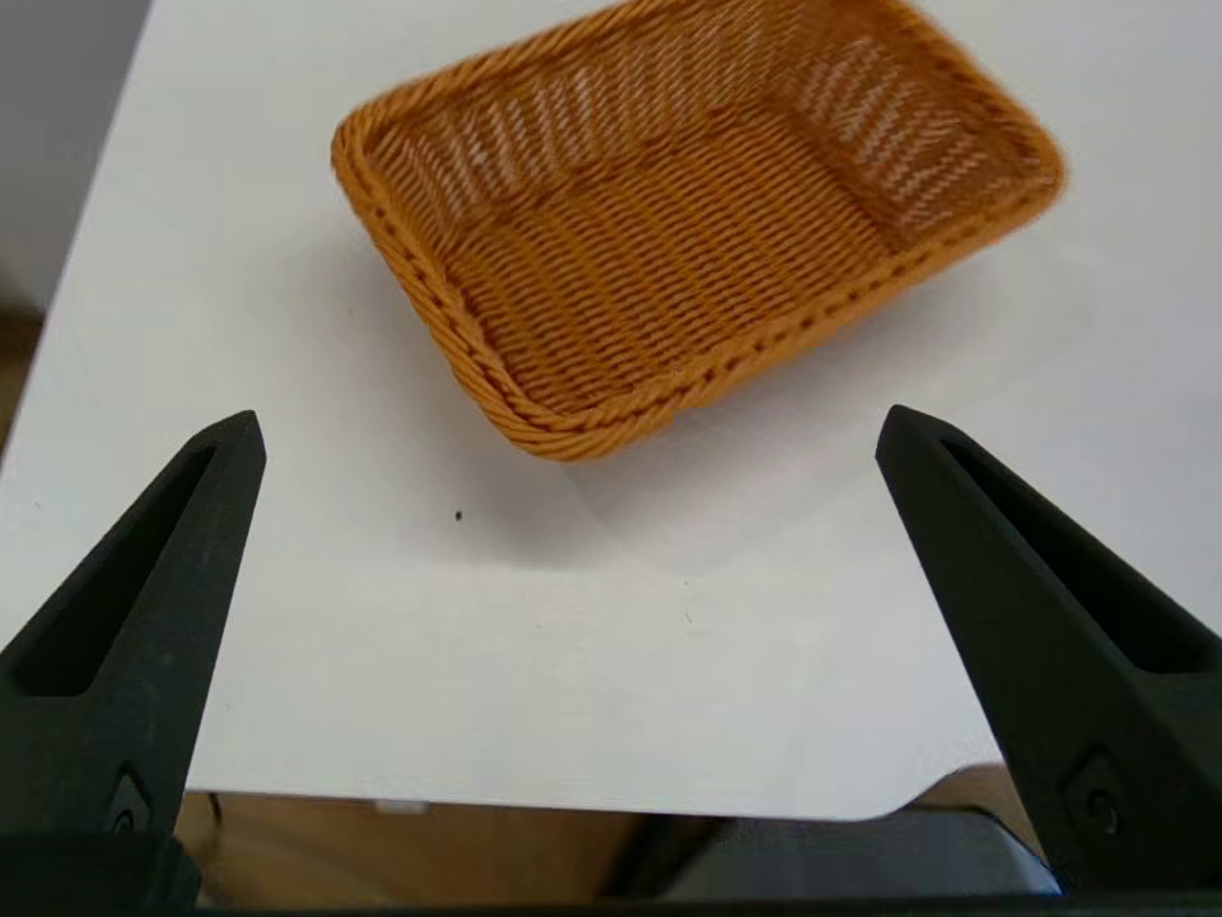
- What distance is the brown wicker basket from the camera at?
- approx. 43.7 cm
